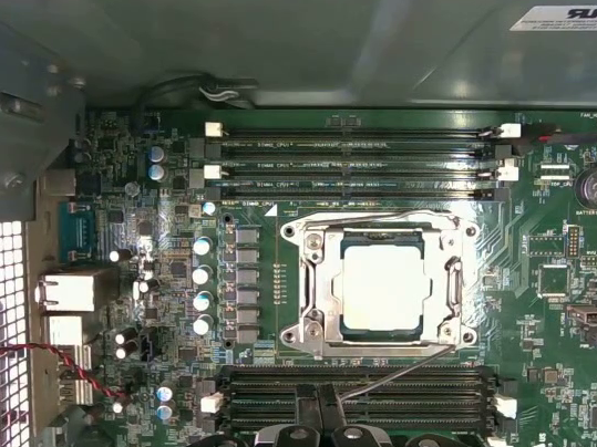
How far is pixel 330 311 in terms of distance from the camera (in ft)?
0.729

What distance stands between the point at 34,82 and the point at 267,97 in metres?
0.099

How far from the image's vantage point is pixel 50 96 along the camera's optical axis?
161 mm

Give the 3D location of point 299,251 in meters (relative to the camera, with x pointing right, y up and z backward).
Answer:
(0.001, -0.014, -0.224)

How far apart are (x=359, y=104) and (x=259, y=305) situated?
11.5 cm

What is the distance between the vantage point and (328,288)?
22.2 cm

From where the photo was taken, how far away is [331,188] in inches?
8.85

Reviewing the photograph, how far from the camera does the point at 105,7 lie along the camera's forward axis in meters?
0.115

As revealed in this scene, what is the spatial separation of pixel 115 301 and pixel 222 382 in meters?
0.070

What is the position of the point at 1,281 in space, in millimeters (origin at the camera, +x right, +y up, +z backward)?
(-123, -24, -179)

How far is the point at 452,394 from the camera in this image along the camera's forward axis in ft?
0.745

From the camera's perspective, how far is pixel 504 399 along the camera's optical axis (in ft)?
0.699

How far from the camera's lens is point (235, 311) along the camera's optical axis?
229mm

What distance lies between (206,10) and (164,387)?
18.3 cm

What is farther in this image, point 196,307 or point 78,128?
point 196,307

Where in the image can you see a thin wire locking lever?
(388, 217)

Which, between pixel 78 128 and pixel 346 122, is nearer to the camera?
pixel 78 128
